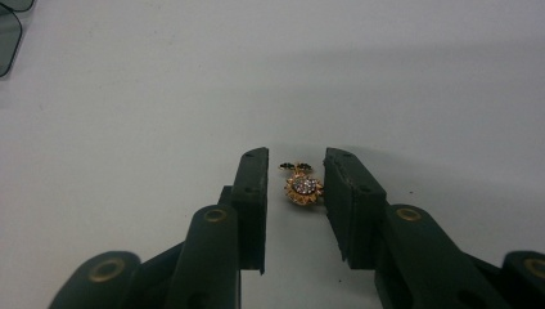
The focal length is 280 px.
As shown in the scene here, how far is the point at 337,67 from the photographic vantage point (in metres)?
0.12

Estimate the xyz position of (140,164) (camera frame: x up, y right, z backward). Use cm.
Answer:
(-0.5, -7.2, -15.2)

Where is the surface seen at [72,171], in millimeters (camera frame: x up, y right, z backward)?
(-11, -123, -171)

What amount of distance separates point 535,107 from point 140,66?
0.19 meters

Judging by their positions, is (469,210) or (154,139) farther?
(154,139)

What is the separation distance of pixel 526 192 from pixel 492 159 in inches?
0.54

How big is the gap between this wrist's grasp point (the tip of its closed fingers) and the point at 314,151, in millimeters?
14

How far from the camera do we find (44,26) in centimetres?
22.4

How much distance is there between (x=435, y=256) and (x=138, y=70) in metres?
0.18

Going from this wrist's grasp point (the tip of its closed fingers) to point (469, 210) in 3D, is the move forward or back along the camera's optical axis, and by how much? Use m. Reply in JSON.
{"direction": "back", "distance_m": 0.017}

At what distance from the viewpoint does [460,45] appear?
0.11 m

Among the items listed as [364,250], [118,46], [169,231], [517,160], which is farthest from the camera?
[118,46]

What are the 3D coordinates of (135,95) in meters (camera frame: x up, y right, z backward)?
(0.035, -0.082, -0.167)

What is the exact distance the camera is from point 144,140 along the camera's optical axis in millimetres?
155

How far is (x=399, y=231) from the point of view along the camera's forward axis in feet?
0.20

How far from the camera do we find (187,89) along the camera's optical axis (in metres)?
0.15

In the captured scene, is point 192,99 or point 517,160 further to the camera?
point 192,99

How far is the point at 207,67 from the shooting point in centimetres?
15.1

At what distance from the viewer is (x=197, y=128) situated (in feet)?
0.47

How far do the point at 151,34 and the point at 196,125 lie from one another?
7.7 centimetres

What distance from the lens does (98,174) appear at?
162 millimetres

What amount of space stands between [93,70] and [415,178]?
0.20 metres

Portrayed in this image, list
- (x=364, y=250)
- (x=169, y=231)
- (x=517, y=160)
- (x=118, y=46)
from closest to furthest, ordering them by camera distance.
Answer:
(x=364, y=250) < (x=517, y=160) < (x=169, y=231) < (x=118, y=46)

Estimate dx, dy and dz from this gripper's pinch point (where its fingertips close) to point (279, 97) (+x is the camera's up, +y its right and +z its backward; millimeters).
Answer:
(33, -5, -19)

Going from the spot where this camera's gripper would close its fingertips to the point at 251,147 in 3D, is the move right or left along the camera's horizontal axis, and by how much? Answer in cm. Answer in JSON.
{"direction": "left", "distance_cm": 1.8}

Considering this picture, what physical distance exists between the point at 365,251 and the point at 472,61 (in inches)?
3.42
